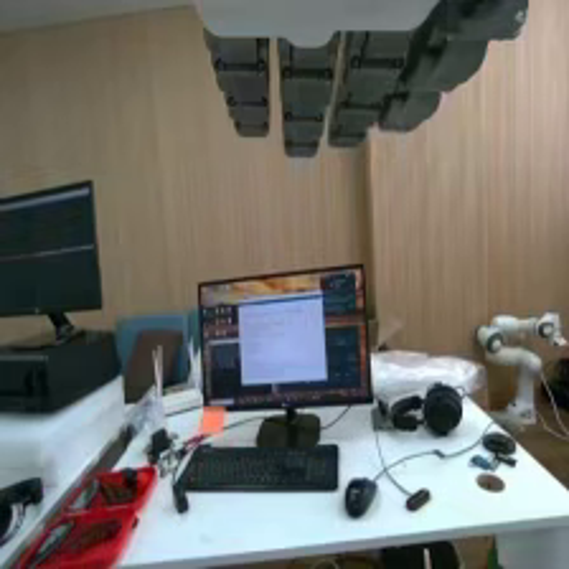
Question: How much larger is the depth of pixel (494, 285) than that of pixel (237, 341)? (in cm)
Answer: Pixel (494, 285) is 142.5 centimeters farther back.

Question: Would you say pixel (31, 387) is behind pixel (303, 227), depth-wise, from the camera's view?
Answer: No.

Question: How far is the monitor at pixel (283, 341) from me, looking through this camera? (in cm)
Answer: I'd say 109.0 centimeters.

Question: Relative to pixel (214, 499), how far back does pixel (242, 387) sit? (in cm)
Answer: Close to 22.2 centimeters.

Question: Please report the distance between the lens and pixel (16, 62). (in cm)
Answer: That's 264.6 centimeters.

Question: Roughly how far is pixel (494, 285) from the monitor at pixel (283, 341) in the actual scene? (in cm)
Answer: Close to 210.7 centimeters.

